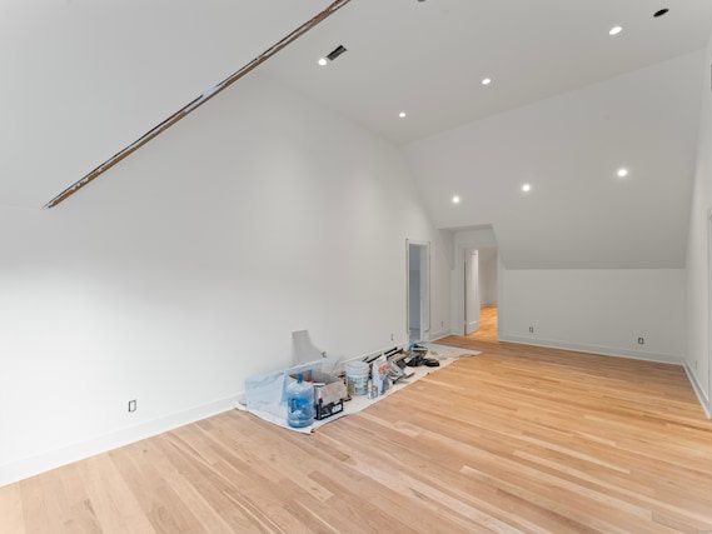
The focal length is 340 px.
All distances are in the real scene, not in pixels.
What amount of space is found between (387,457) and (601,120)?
4.70 m

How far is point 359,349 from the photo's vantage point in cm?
520

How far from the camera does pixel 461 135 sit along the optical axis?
5382 mm

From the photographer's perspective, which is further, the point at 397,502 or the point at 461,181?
the point at 461,181

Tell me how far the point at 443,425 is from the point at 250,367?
2082mm

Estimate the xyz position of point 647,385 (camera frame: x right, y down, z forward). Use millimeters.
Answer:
(3604, 1477, 4423)

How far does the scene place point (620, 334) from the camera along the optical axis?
590 centimetres

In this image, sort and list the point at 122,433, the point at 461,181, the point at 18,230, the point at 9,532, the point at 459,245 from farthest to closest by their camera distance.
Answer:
the point at 459,245 > the point at 461,181 > the point at 122,433 > the point at 18,230 > the point at 9,532

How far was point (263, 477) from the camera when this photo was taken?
2398mm

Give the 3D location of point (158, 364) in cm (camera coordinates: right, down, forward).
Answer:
(-182, 89, 302)

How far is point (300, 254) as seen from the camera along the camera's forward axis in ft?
14.1

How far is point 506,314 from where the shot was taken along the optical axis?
702 centimetres

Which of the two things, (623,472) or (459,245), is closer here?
(623,472)

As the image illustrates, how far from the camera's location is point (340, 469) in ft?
8.23

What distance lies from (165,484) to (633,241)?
21.9 feet

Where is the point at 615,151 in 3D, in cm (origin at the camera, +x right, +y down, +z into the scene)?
(338, -151, 465)

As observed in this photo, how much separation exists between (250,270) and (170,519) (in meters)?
2.30

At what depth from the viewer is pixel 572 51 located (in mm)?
3555

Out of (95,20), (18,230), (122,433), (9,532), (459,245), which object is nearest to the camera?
(95,20)

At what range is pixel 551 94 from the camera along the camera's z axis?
441cm

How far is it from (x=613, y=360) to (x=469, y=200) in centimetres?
343

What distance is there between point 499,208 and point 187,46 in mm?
5787
